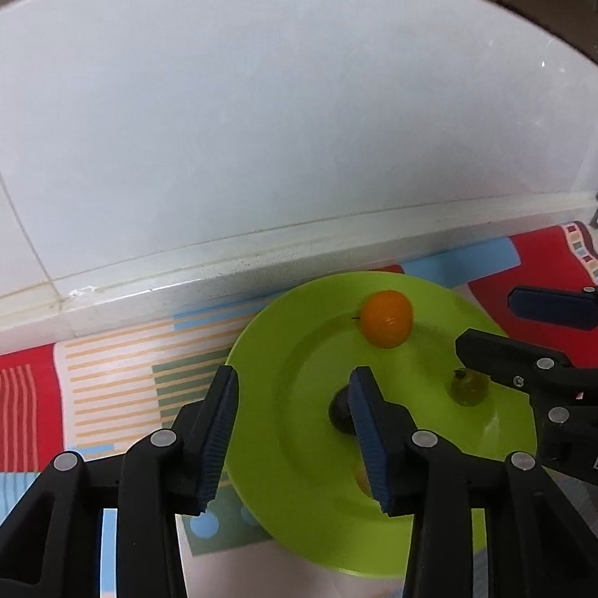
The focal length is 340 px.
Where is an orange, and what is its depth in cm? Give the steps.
Position in the image: (387, 318)
Edges: (385, 290), (385, 348)
Span in the image = 348 − 290 = 58 px
Physical span ≈ 4.0 cm
Distance from the camera = focal length × physical span / span in the image = 340 × 4.0 / 58 = 23.4 cm
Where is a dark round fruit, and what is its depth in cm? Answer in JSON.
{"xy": [339, 409], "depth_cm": 19.3}
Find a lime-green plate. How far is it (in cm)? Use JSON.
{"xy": [292, 351], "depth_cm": 22.5}
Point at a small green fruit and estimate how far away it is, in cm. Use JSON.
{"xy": [469, 390], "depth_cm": 19.2}
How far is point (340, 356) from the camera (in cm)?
23.0
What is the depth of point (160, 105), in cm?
15.0
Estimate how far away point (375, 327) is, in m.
0.219
